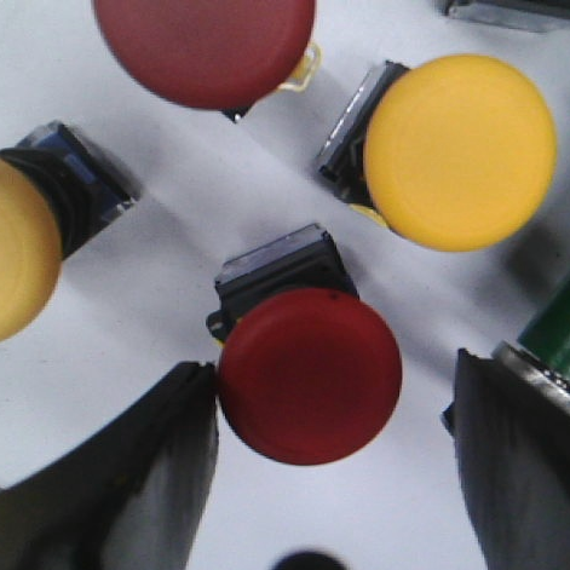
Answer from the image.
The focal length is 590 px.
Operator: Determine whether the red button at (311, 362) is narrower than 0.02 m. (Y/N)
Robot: N
